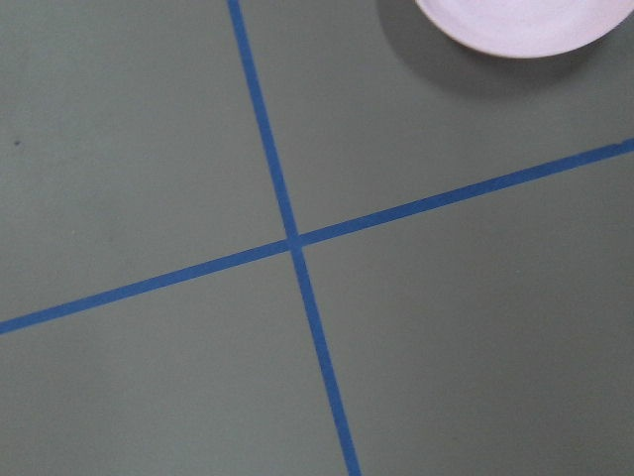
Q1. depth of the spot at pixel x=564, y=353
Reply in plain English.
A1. The range from the camera to the spot at pixel x=564, y=353 is 35.9 cm.

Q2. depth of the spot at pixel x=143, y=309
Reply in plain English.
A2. The range from the camera to the spot at pixel x=143, y=309 is 39.3 cm.

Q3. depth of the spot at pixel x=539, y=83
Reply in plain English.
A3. The range from the camera to the spot at pixel x=539, y=83 is 36.9 cm.

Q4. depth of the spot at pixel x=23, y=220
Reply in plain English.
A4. The range from the camera to the spot at pixel x=23, y=220 is 40.6 cm.

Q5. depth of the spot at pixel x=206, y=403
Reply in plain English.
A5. The range from the camera to the spot at pixel x=206, y=403 is 38.4 cm.

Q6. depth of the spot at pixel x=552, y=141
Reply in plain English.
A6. The range from the camera to the spot at pixel x=552, y=141 is 36.7 cm.

